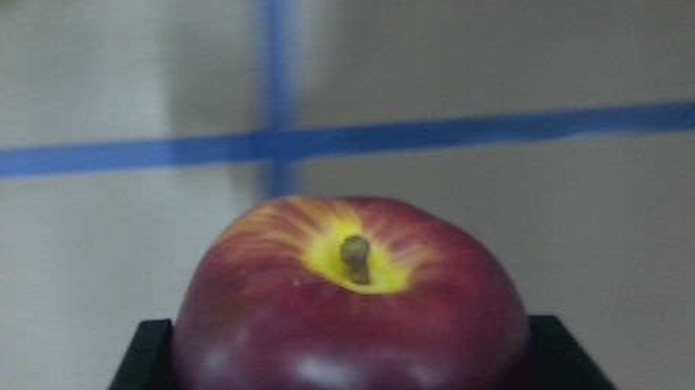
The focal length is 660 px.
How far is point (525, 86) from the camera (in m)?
0.221
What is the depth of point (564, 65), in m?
0.220
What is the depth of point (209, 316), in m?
0.135
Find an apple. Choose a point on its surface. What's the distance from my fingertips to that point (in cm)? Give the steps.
Where the fingertips would meet: at (345, 340), depth ≈ 16.0 cm
Apple: at (352, 320), depth ≈ 12.8 cm
Ahead = object depth − fingertip depth = 12.8 − 16.0 = -3.2 cm
Right of the fingertips ≈ -0.1 cm
Down from the fingertips ≈ -1.5 cm
Straight-line distance = √(ahead² + right² + down²) = √((-3.2)² + (-0.1)² + (-1.5)²) = 3.5 cm
